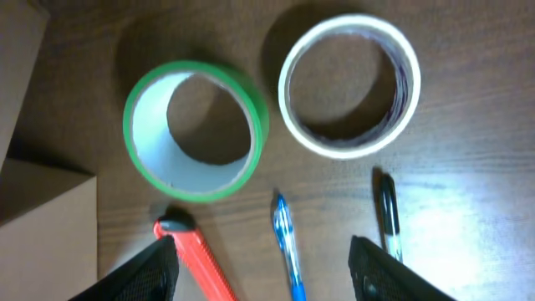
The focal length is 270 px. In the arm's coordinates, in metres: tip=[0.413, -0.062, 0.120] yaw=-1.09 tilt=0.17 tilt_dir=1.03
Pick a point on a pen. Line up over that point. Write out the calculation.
Pen: at (282, 226)
Spot straight below the gripper: (279, 148)
Offset right in the picture ≈ 0.005 m
Offset up in the picture ≈ -0.067 m
Picture right, in the arm's axes = (cos(yaw), sin(yaw)) = (cos(-1.09), sin(-1.09)) = (0.462, -0.887)
Picture up, in the arm's axes = (-sin(yaw), cos(yaw)) = (0.887, 0.462)
Move = offset right × picture right + offset up × picture up = 0.005 × (0.462, -0.887) + (-0.067) × (0.887, 0.462) = (-0.057, -0.035) m
Goal = tip + move = (0.413, -0.062) + (-0.057, -0.035) = (0.356, -0.097) m
Distance to move = √((-0.057)² + (-0.035)²) = 0.067 m
Already lined up (within 0.02 m)? 0.067 ≥ 0.02, so no
